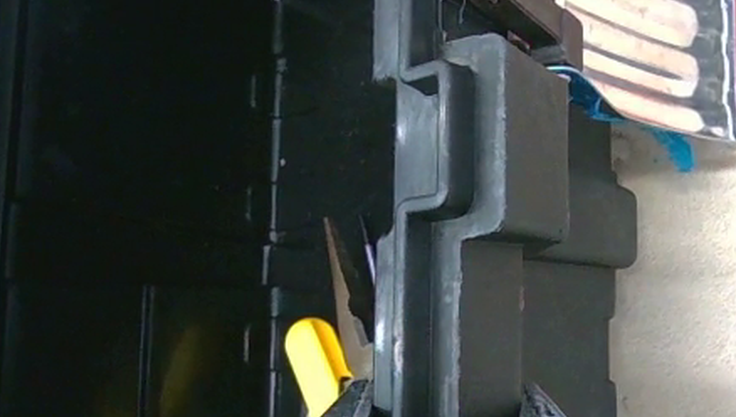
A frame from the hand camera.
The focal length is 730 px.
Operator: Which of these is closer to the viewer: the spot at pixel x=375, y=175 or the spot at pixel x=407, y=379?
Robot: spot at pixel x=407, y=379
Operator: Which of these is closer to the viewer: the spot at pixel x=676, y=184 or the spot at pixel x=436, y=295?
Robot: spot at pixel x=436, y=295
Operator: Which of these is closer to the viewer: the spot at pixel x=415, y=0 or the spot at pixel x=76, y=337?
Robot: spot at pixel x=415, y=0
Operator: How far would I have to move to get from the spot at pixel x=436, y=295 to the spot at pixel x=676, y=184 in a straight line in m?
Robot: 0.138
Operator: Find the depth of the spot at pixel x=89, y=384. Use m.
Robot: 0.231
